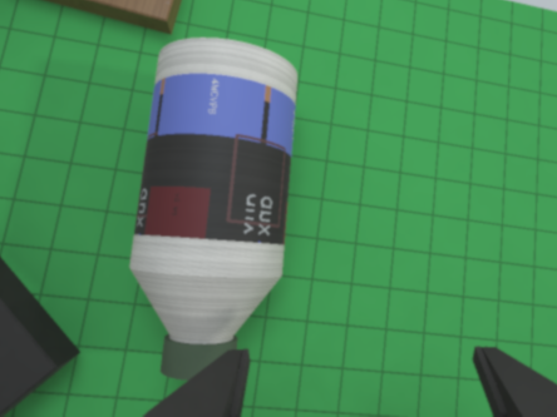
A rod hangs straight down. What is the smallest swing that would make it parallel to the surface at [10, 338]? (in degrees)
90

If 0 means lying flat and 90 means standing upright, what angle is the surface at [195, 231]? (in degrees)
7

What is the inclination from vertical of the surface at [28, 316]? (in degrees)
0

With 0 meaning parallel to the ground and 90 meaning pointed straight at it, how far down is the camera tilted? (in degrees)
84

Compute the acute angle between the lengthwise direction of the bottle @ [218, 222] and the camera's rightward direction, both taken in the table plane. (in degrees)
86

